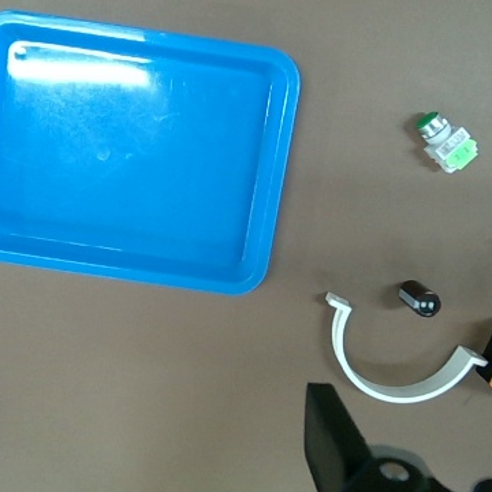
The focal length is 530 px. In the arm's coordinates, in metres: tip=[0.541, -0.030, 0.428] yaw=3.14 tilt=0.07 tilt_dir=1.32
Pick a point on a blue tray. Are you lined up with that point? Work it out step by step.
Blue tray: at (129, 146)
Spot straight below the gripper: (180, 210)
Offset right in the image ≈ -0.054 m
Offset up in the image ≈ 0.072 m
Image right, in the arm's axes = (cos(yaw), sin(yaw)) = (cos(3.14), sin(3.14)) = (-1.000, 0.002)
Image up, in the arm's axes = (-sin(yaw), cos(yaw)) = (-0.002, -1.000)
Move = offset right × image right + offset up × image up = -0.054 × (-1.000, 0.002) + 0.072 × (-0.002, -1.000) = (0.054, -0.072) m
Goal = tip + move = (0.541, -0.030) + (0.054, -0.072) = (0.595, -0.102) m
Distance to move = √(0.054² + (-0.072)²) = 0.090 m
Lined up (within 0.02 m)? 0.090 ≥ 0.02, so no
